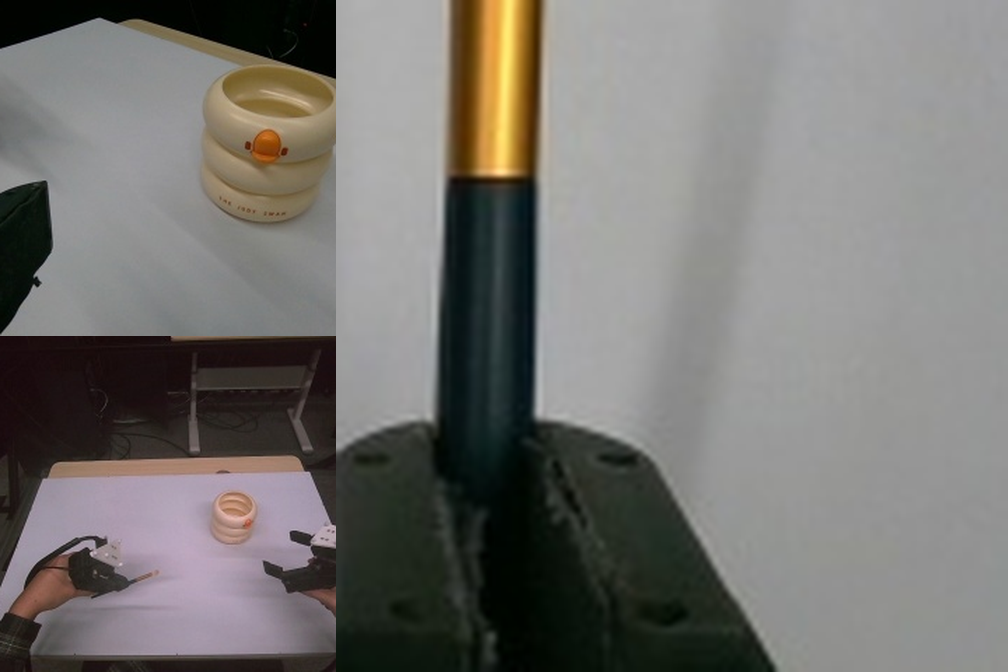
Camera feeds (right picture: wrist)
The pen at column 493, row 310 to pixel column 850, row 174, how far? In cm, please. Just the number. 11.0
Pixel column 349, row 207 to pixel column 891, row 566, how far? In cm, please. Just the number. 9.0
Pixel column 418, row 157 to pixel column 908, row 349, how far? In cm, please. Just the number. 7.4
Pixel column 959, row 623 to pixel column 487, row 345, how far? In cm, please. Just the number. 10.7
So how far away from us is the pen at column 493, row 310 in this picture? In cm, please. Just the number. 9.1
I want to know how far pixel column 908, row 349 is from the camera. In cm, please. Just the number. 18.6
